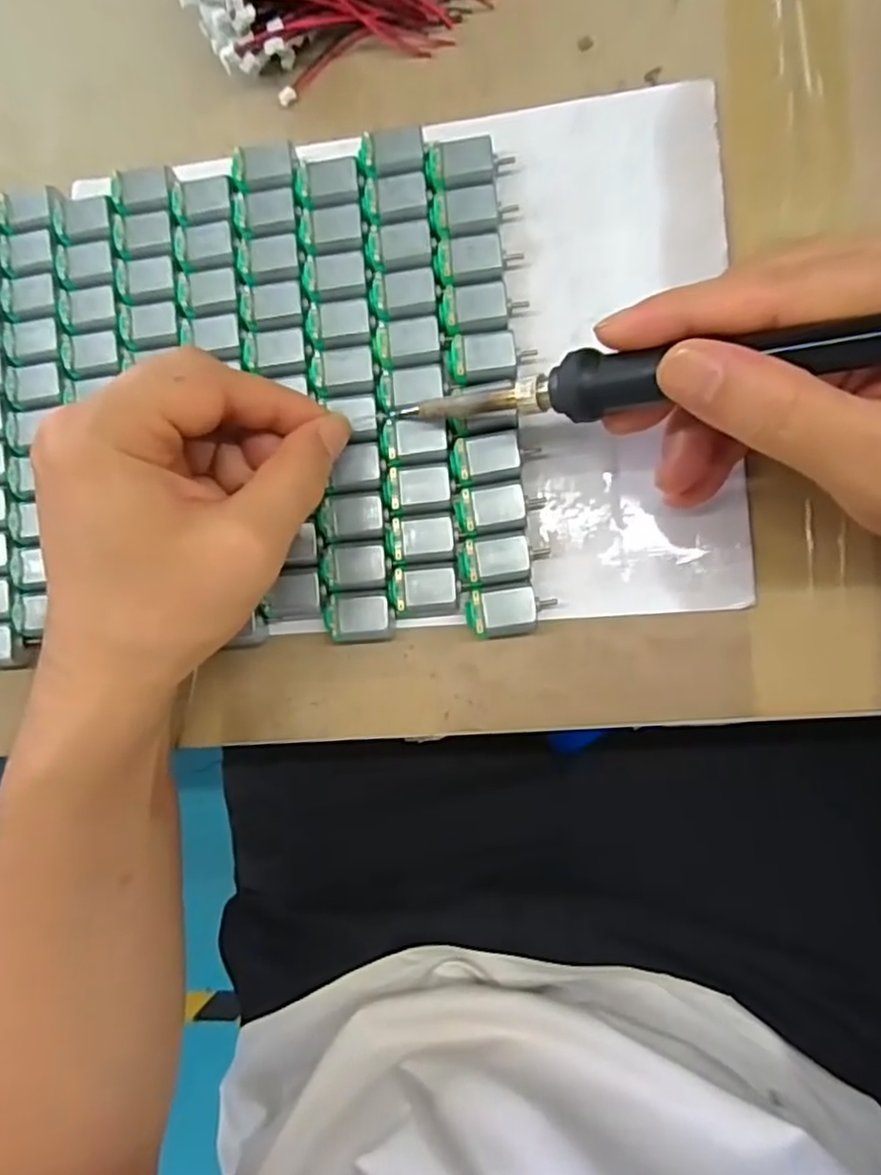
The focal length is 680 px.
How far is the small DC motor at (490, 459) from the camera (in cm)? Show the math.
Endpoints: (450, 466), (542, 452)
True size ≈ 3.6 cm
Size in pixels = √((542 − 450)² + (466 − 452)²) = 93 px
Depth = focal length × true size ÷ size in pixels = 680 × 3.6 ÷ 93 = 26.3 cm
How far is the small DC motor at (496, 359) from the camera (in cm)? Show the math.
Endpoints: (445, 363), (537, 353)
True size ≈ 3.7 cm
Size in pixels = √((537 − 445)² + (363 − 353)²) = 93 px
Depth = focal length × true size ÷ size in pixels = 680 × 3.7 ÷ 93 = 27.1 cm
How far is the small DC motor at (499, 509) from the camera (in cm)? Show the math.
Endpoints: (453, 515), (545, 503)
True size ≈ 3.6 cm
Size in pixels = √((545 − 453)² + (515 − 503)²) = 93 px
Depth = focal length × true size ÷ size in pixels = 680 × 3.6 ÷ 93 = 26.3 cm
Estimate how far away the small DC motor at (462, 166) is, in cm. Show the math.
Endpoints: (424, 169), (498, 158)
True size ≈ 3.0 cm
Size in pixels = √((498 − 424)² + (169 − 158)²) = 75 px
Depth = focal length × true size ÷ size in pixels = 680 × 3.0 ÷ 75 = 27.2 cm
